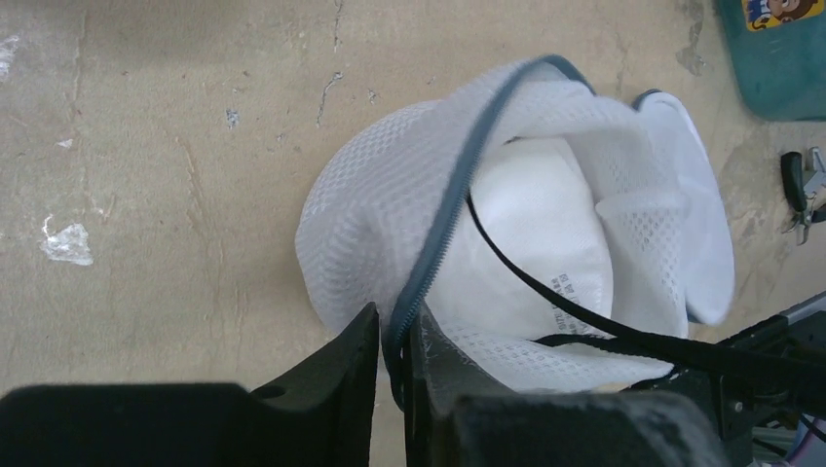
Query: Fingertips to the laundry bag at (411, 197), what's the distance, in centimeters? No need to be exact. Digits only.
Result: 4
